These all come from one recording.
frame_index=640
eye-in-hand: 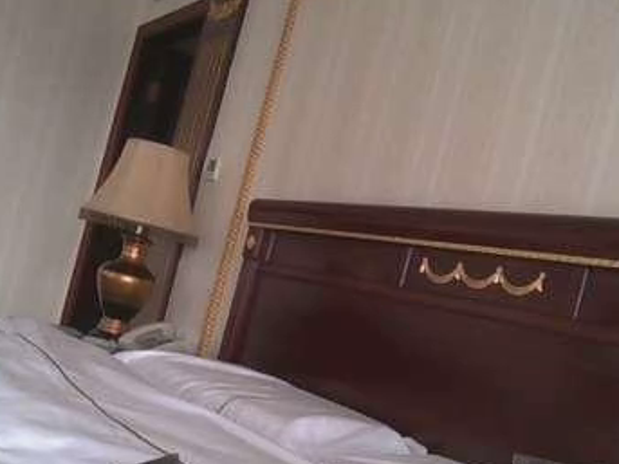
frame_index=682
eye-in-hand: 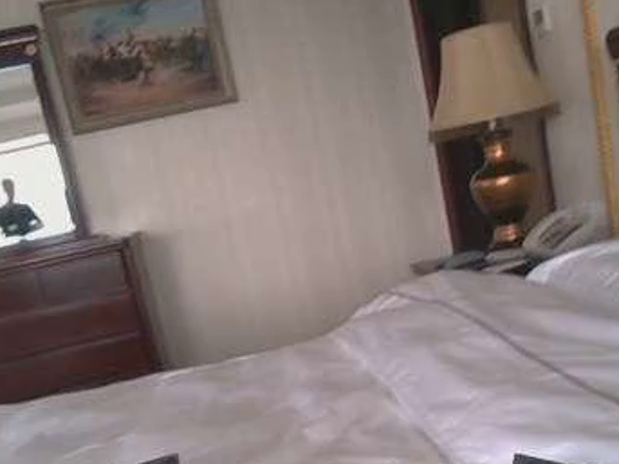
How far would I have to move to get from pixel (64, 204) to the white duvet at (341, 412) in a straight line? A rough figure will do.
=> Roughly 2.7 m.
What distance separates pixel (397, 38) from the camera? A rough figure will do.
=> Somewhere near 3.7 m.
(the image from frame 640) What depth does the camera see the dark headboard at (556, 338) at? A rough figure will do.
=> Roughly 1.4 m from the viewpoint.
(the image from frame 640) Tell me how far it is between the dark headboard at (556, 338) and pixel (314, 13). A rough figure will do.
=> Roughly 1.5 m in a straight line.
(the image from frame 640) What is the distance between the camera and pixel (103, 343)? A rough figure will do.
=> Estimated at 2.4 m.
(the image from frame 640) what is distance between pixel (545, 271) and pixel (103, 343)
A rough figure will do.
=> Around 1.5 m, point to point.
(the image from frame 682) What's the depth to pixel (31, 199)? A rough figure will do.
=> Around 3.4 m.
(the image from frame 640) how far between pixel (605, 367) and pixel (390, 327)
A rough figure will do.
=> I get 0.6 m.
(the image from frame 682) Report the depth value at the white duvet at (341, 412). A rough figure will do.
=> It's about 1.1 m away.
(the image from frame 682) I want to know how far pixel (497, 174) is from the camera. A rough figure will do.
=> 2.4 m or so.
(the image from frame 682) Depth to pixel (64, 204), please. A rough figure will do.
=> Maybe 3.4 m.
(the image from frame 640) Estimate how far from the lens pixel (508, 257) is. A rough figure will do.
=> Depth: 1.5 m.
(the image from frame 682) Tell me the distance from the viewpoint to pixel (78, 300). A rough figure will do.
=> Somewhere near 3.0 m.
